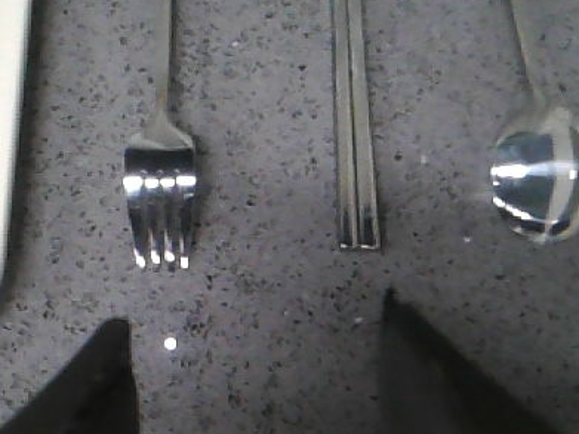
In the gripper's forward direction, the gap from the tips to the fork at [162, 151] measures 141 mm.
The TCP must translate sideways to align with the fork at [162, 151], by 33 mm to the left.
